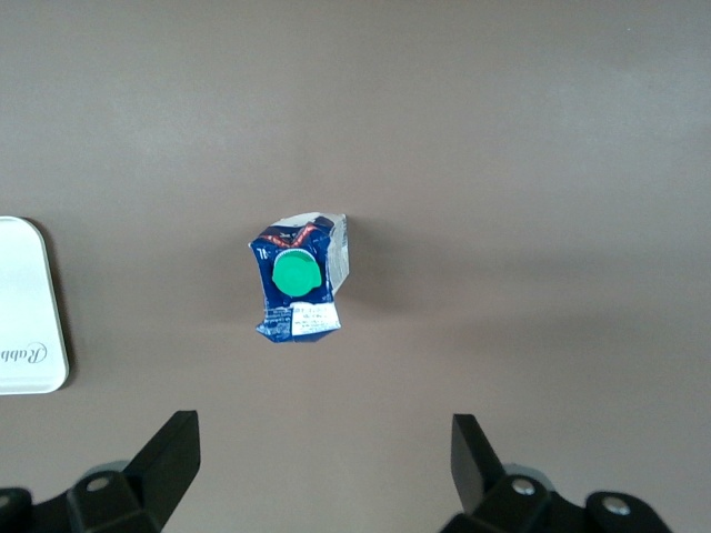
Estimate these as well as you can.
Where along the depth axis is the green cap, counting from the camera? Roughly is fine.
Approximately 30 centimetres.

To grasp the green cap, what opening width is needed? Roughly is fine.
Approximately 3 centimetres.

